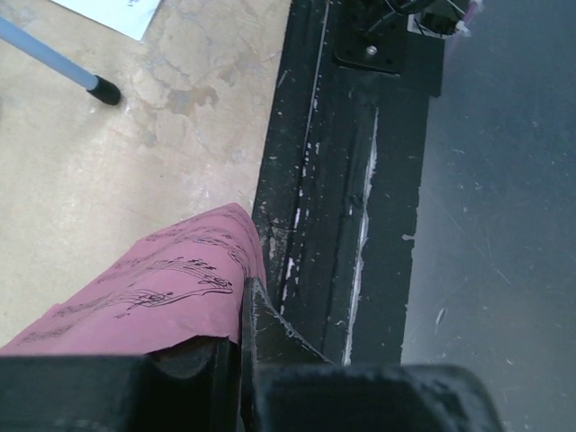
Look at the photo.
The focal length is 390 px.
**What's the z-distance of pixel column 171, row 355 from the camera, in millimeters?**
72 mm

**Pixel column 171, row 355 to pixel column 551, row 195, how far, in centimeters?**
42.8 cm

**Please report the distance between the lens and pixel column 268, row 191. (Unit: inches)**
14.1 in

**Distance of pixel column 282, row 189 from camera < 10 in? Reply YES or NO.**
NO

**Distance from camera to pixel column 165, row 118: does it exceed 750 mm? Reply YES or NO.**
NO

